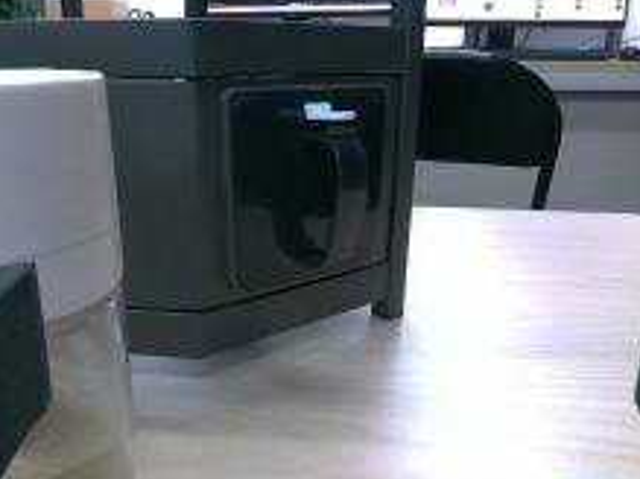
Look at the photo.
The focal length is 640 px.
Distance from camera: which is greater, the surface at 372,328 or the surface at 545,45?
The surface at 545,45.
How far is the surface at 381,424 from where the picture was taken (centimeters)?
Approx. 20.1 centimeters.
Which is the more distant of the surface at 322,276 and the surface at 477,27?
The surface at 477,27.
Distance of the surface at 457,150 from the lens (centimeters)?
Approx. 103.3 centimeters.
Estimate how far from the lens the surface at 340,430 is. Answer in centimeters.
Approx. 19.7 centimeters.
